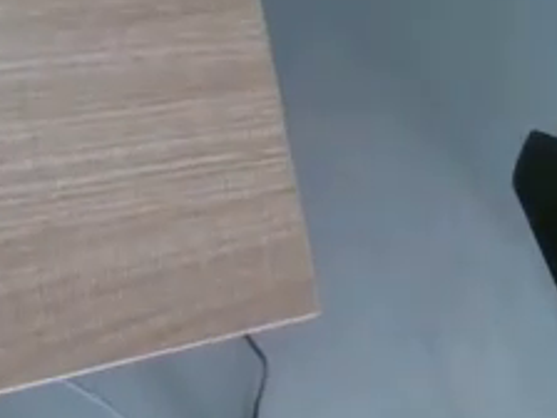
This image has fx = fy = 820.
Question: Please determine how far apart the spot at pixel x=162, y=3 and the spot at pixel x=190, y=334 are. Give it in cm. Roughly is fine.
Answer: approximately 15 cm

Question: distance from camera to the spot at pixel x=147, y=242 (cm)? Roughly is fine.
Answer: approximately 35 cm

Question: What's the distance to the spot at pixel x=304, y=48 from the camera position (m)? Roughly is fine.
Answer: approximately 1.28 m

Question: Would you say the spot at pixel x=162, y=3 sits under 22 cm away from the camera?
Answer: no

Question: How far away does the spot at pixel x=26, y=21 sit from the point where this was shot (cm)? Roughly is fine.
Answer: approximately 33 cm

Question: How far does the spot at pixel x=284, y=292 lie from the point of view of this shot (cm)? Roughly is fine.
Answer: approximately 38 cm

